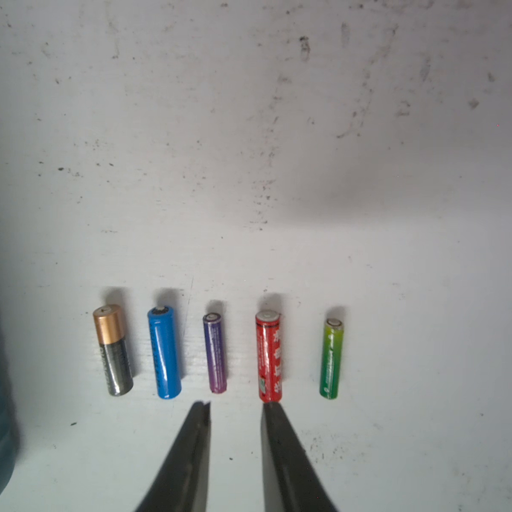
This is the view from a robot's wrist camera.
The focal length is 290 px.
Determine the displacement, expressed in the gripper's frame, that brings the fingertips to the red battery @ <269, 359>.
The gripper should go 21 millimetres right, 27 millimetres down and 52 millimetres forward.
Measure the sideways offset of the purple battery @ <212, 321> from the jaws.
Something like 9 millimetres left.
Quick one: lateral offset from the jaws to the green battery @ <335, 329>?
For the green battery @ <335, 329>: 55 millimetres right.
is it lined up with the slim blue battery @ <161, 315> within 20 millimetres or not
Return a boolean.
false
